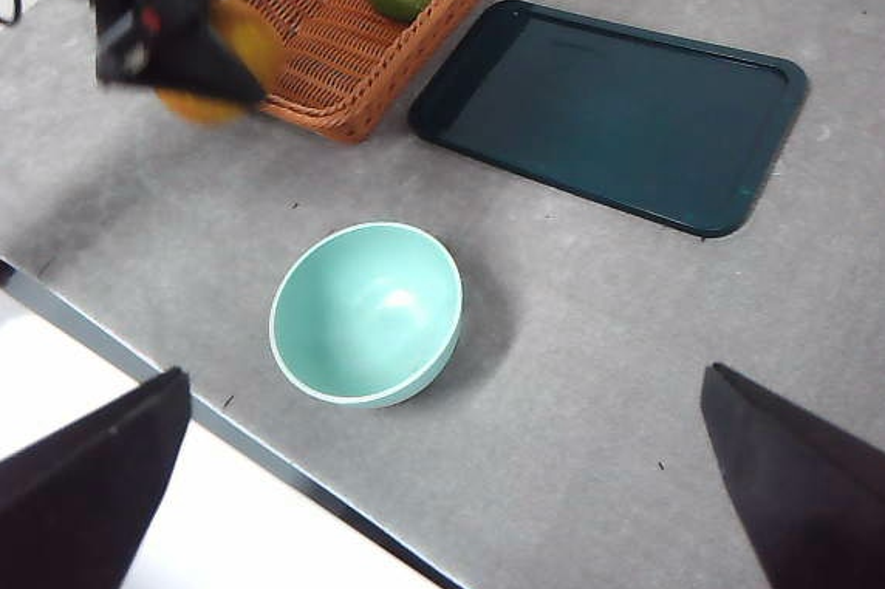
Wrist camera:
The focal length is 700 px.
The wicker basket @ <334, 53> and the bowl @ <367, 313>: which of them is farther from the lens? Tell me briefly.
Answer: Looks like the wicker basket.
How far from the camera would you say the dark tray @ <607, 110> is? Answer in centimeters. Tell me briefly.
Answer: About 52.7 centimetres from the camera.
